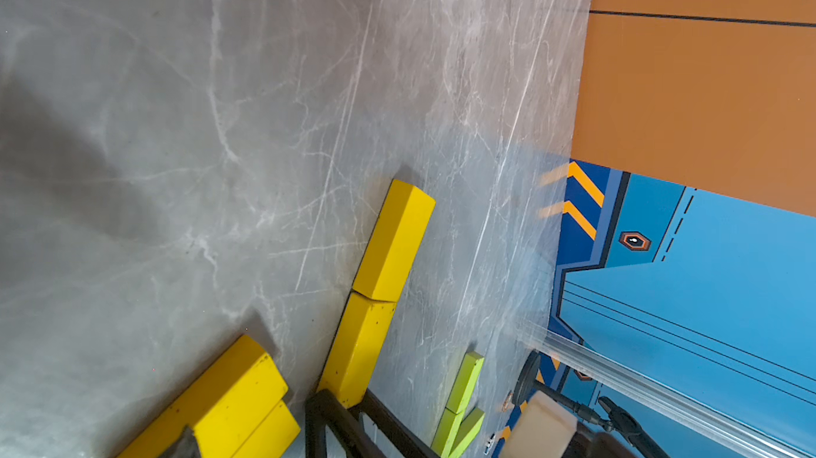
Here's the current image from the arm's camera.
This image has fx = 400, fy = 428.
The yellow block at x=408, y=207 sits 208 mm from the camera.
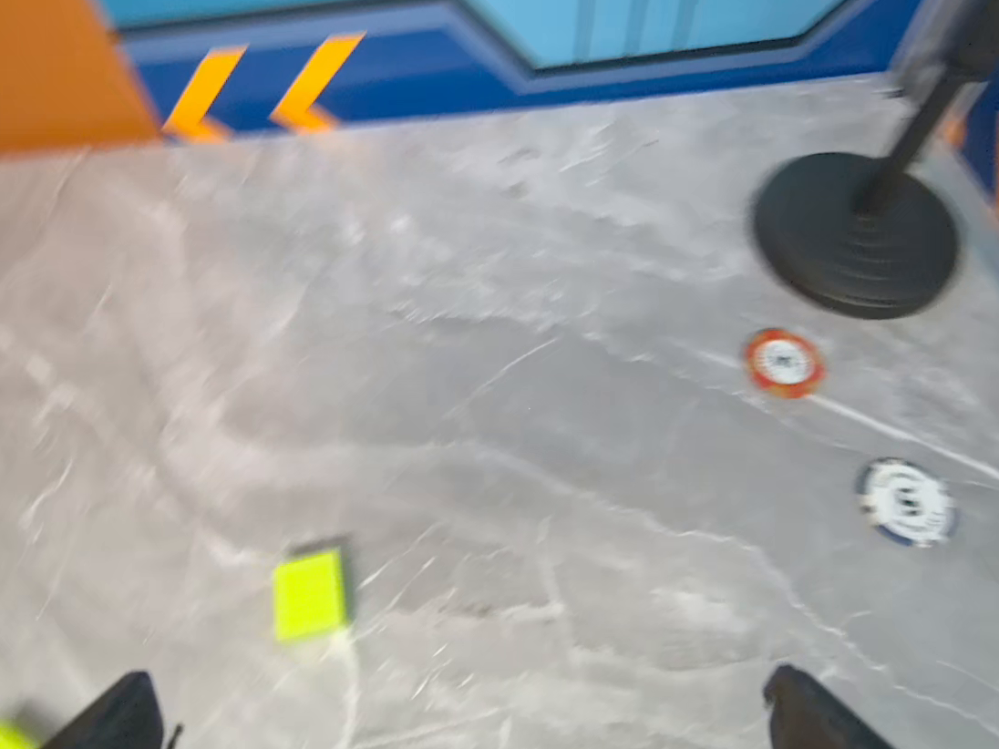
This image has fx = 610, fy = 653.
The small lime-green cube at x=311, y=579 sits 281 mm from the camera.
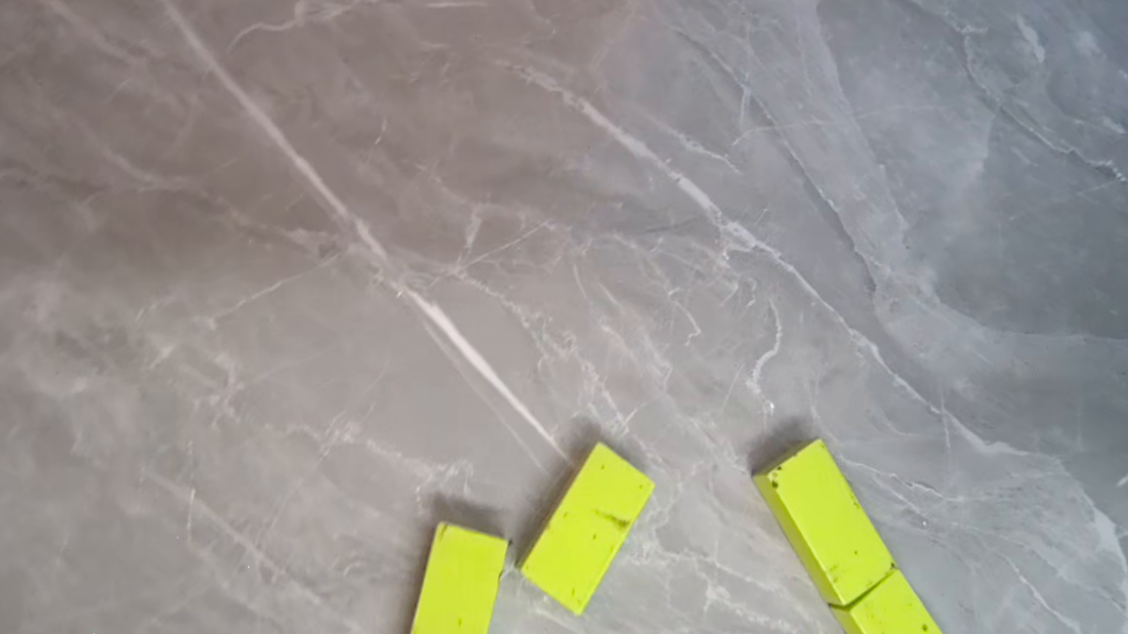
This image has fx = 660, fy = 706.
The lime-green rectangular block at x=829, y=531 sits 276 mm from the camera.
